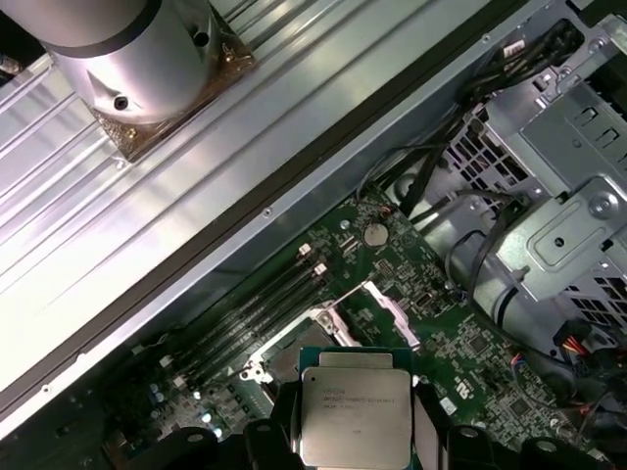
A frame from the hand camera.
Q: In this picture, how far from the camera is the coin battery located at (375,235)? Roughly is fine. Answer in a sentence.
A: In this image, the depth of the coin battery located at (375,235) is roughly 13 in.
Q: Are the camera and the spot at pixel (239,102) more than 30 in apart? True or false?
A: False.
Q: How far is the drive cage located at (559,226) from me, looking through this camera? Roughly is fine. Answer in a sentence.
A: The distance between the lens and the drive cage located at (559,226) is 10 in.
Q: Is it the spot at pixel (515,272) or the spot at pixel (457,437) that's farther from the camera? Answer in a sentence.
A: Depth comparison of the spot at pixel (515,272) and the spot at pixel (457,437): the farther is the spot at pixel (515,272).
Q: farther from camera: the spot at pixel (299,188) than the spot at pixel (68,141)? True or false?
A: False.
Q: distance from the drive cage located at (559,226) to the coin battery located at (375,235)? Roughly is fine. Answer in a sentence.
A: The Euclidean distance from the drive cage located at (559,226) to the coin battery located at (375,235) measures 5 in.
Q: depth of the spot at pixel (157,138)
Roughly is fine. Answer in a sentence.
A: The estimated depth of the spot at pixel (157,138) from the camera is 15 in.
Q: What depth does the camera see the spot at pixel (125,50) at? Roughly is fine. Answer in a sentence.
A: In this image, the depth of the spot at pixel (125,50) is roughly 11 in.
